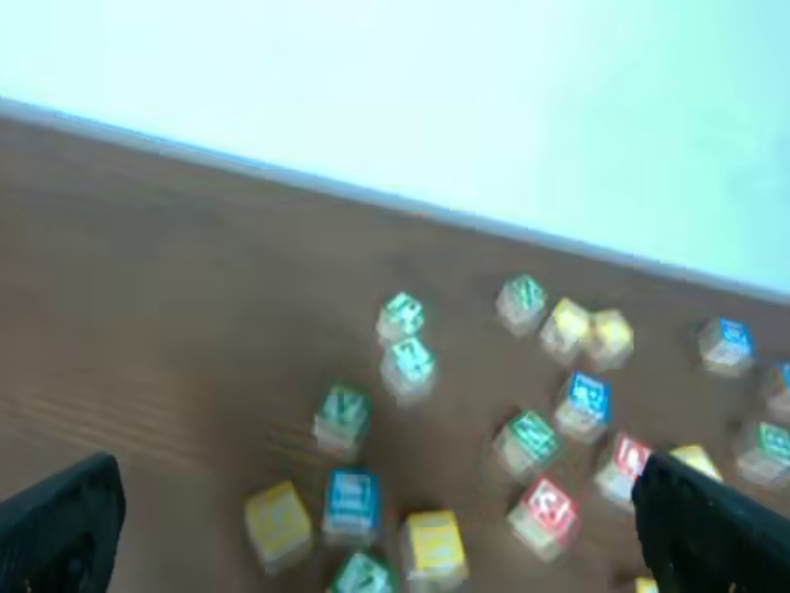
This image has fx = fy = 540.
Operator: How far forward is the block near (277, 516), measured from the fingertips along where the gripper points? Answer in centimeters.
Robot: 15.6 centimeters
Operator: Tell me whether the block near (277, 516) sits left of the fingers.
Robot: yes
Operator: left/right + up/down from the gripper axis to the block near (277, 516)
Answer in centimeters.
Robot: 5.7 centimeters to the left, then 18.4 centimeters down
